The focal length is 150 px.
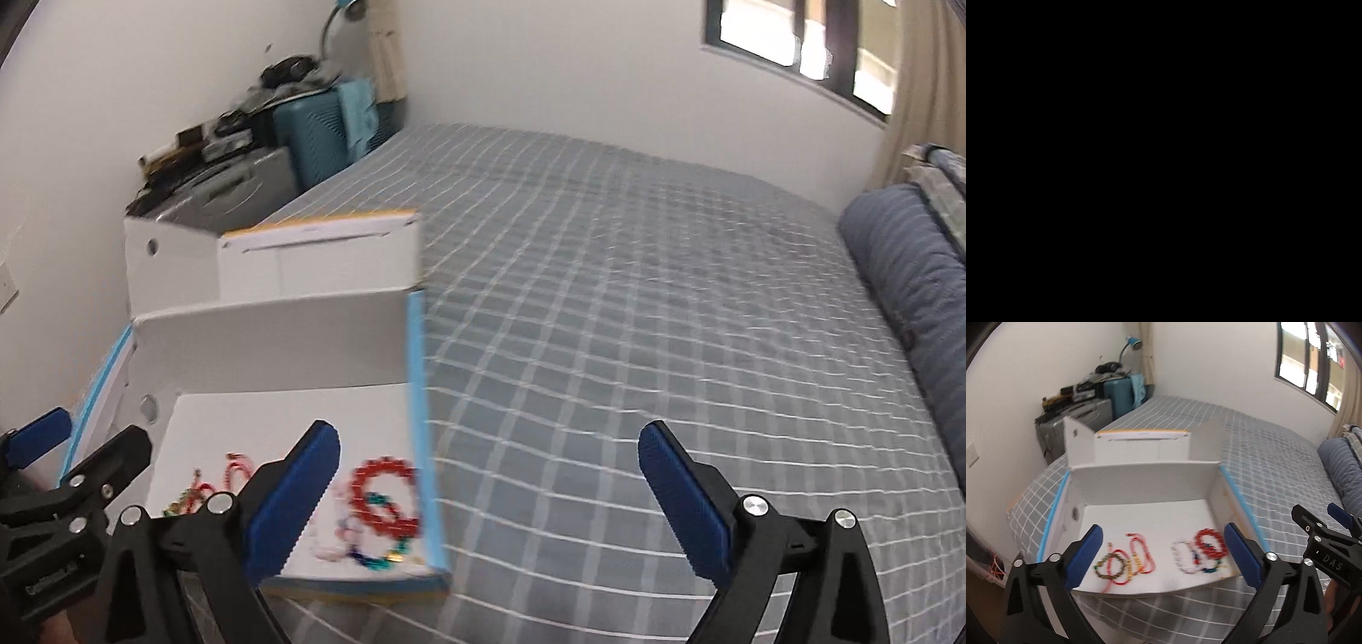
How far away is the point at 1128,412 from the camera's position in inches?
37.93

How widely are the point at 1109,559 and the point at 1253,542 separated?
10.49 inches

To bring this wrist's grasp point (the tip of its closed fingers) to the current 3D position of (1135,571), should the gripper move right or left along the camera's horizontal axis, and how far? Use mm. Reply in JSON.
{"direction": "left", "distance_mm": 51}

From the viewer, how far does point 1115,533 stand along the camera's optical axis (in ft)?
1.005

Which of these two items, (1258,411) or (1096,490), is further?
(1258,411)

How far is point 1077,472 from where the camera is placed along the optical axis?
0.282m

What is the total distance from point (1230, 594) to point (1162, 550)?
0.550ft

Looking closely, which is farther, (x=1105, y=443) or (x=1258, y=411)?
(x=1258, y=411)

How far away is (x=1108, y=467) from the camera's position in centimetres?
29.0

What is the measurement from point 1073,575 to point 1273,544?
410 millimetres

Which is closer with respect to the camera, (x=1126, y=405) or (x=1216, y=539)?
(x=1216, y=539)

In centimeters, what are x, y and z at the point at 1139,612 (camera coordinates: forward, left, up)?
(19.4, 4.0, -22.2)

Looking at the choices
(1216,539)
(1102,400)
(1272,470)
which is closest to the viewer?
(1216,539)

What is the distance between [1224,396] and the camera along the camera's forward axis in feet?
3.182

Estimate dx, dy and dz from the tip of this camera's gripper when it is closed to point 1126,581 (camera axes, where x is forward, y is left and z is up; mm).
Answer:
(101, 66, -143)

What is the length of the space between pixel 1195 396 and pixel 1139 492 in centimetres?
107.1

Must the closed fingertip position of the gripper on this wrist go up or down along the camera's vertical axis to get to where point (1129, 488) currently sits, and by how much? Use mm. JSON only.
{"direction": "up", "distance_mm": 26}

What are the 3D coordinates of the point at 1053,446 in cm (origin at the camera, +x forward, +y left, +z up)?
(59.4, 54.5, 19.0)

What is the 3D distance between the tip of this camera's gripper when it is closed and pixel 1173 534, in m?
0.201

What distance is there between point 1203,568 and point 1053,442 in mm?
782

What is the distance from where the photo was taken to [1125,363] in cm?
97.2

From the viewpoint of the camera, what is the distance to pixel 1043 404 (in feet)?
1.832

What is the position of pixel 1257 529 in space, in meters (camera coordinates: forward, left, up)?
(0.203, -0.151, -0.072)

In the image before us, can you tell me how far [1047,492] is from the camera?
361mm

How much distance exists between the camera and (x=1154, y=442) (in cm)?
51.4

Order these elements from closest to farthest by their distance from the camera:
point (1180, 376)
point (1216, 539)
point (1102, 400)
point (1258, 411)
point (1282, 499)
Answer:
point (1216, 539) → point (1282, 499) → point (1102, 400) → point (1258, 411) → point (1180, 376)

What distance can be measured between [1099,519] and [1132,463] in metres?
0.154
